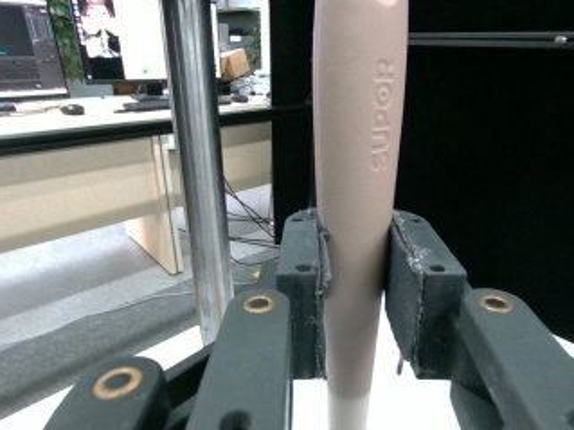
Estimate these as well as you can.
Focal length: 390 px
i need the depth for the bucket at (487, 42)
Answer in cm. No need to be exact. not in this picture
depth from camera for the point at (376, 202)
Answer in cm. No need to be exact. 9 cm
Find any pole. Give the pixel, then the depth in cm. (197, 161), 17 cm
